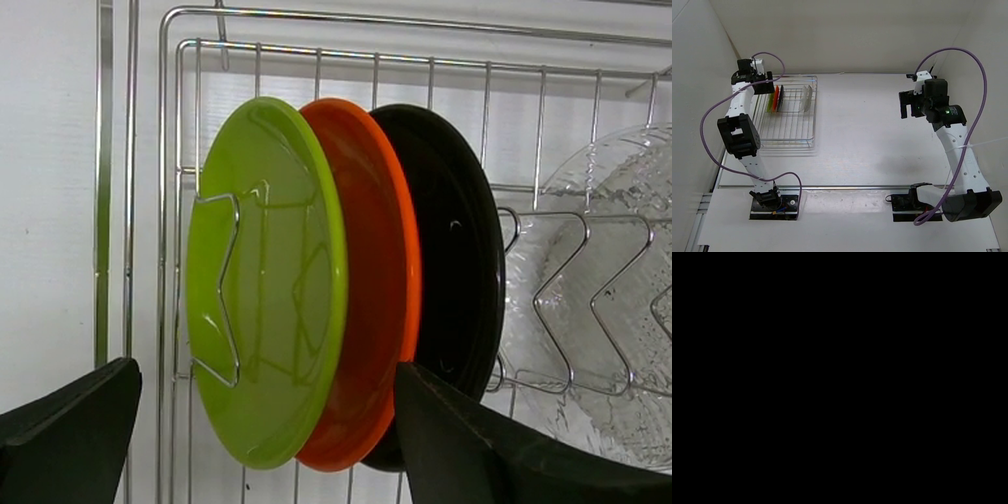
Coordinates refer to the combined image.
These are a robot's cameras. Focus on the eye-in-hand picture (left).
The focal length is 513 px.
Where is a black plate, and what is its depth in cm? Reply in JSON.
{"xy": [461, 258], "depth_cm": 17.0}
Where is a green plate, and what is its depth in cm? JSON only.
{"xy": [267, 285], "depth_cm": 19.2}
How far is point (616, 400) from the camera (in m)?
0.26
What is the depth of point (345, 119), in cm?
18.1
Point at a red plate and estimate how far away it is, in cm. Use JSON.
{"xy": [376, 258], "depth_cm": 16.8}
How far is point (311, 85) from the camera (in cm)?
27.8
